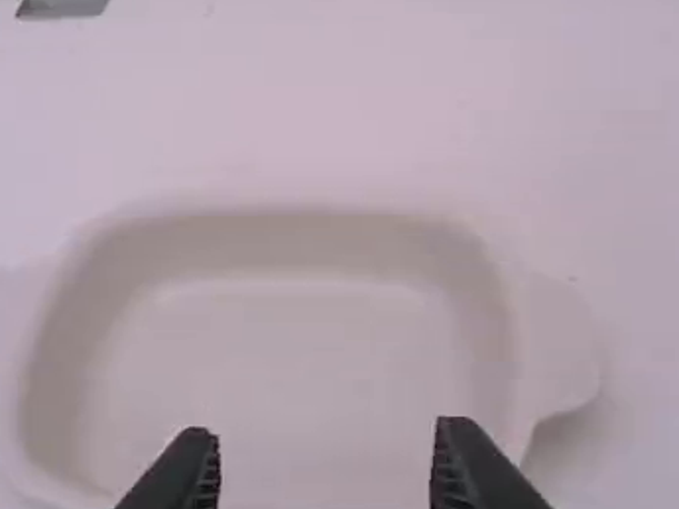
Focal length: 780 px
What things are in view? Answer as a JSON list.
["white dish", "white surface", "dark gripper fingers", "grey object at the top left edge"]
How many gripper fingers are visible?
Two gripper fingers are visible.
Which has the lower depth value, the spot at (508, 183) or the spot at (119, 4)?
the spot at (508, 183)
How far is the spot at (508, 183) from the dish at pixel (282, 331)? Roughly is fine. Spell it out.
fourteen centimetres
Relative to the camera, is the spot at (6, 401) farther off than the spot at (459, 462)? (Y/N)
Y
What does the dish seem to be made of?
It looks like a smooth white ceramic or plastic.
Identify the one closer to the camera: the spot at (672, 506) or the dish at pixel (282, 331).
the spot at (672, 506)
